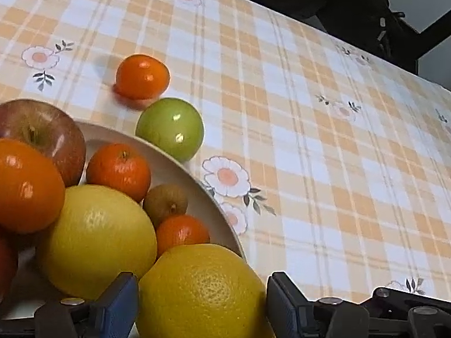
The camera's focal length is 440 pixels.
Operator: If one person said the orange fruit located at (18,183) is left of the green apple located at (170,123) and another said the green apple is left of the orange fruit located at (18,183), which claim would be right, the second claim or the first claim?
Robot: the first claim
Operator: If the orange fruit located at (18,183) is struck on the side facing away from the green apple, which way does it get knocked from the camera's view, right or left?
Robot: right
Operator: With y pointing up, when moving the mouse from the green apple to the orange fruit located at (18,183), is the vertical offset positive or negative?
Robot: negative
